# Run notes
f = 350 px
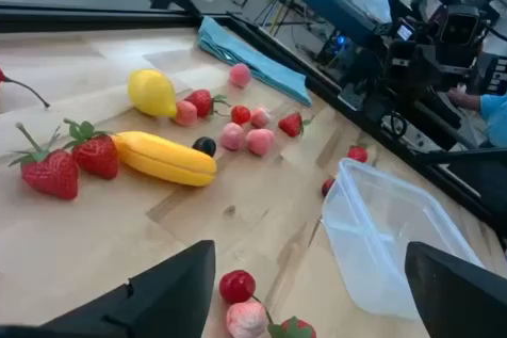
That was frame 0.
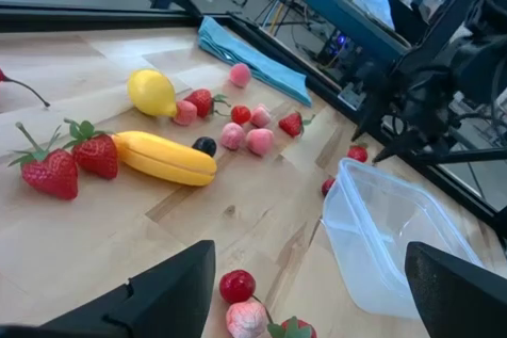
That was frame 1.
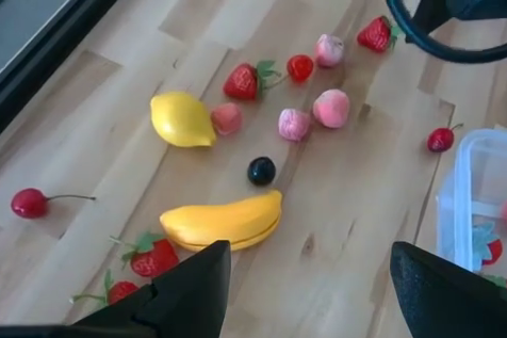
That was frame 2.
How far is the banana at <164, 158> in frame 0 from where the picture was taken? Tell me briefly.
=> Roughly 13.2 in.
